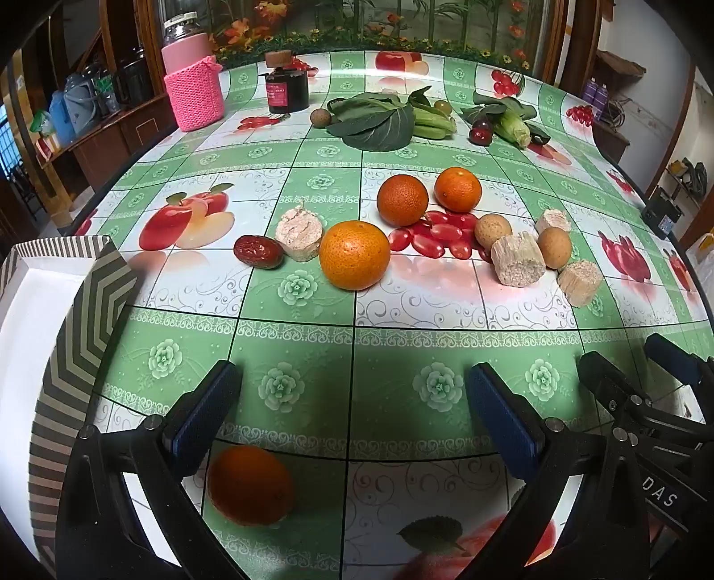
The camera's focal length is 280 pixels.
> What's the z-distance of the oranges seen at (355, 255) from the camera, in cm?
about 12.0 centimetres
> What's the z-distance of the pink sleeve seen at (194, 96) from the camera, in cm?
about 25.4 centimetres
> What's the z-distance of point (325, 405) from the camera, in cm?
about 10.7 centimetres
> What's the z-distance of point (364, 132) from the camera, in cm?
about 23.5 centimetres
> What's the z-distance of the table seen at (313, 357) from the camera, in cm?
about 11.9 centimetres
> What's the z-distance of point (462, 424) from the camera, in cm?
about 10.0 centimetres
